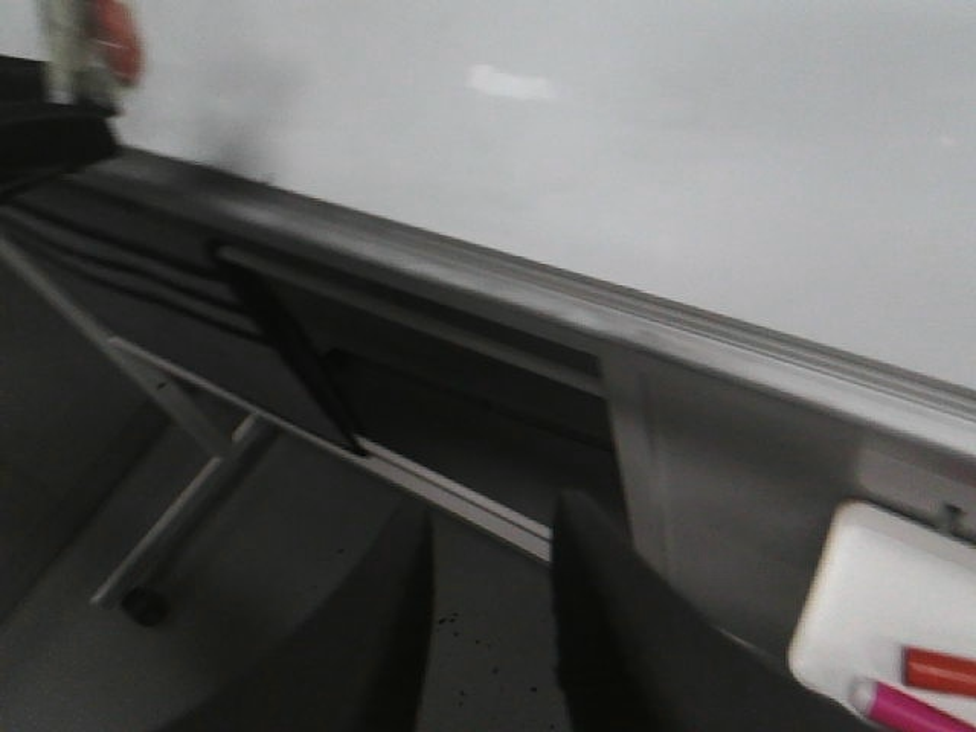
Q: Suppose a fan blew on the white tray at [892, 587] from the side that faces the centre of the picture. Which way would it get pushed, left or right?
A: Right
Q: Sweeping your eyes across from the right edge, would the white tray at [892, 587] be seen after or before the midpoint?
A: Before
